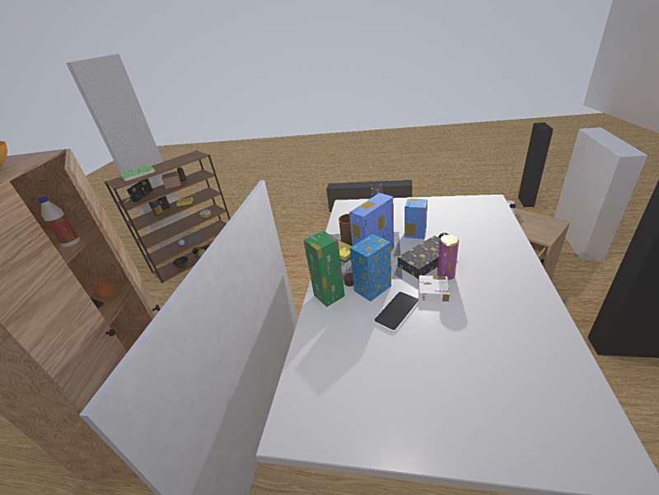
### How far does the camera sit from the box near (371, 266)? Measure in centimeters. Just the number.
93.3

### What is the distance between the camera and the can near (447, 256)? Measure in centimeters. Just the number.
98.2

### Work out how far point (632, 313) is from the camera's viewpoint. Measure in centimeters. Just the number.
153.4

